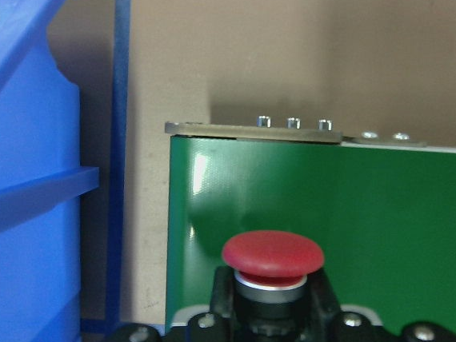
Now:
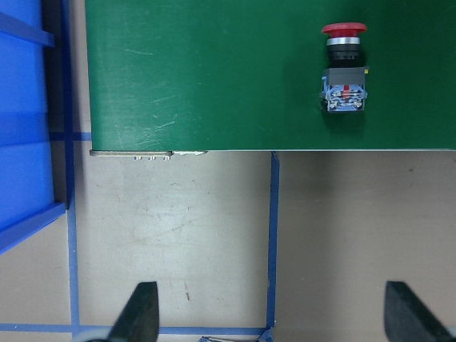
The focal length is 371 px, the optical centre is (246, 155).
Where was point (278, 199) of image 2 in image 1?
out of view
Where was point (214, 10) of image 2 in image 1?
[432, 186]
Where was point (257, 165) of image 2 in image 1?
out of view
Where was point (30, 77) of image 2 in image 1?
[54, 259]
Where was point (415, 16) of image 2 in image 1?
out of view
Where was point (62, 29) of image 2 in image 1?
[113, 154]
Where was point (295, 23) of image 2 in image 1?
out of view
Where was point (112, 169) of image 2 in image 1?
out of view
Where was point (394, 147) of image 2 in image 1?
out of view
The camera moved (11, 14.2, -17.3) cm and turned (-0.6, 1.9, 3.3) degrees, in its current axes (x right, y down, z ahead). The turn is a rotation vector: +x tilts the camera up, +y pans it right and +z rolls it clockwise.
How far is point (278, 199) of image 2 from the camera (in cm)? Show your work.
Match in image 1: out of view, so can't triangulate
Depth by eye ~ 44.0 cm
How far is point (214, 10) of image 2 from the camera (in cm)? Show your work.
Match in image 1: (432, 186)
Lens distortion: small
Without the rotation = (432, 186) rotated by (0.6, -1.9, -3.3) degrees = (418, 171)
Parallax in x = 418 - 214 = 204 px
Pixels from centre = 418 - 246 = 172 px
Depth = (focal length * move right - pixels from centre * move ahead) / parallax = (371 * 11 - 172 * (-17.3)) / 204 = (4081 - (-2975.6)) / 204 = 7056.6 / 204 = 34.6 cm
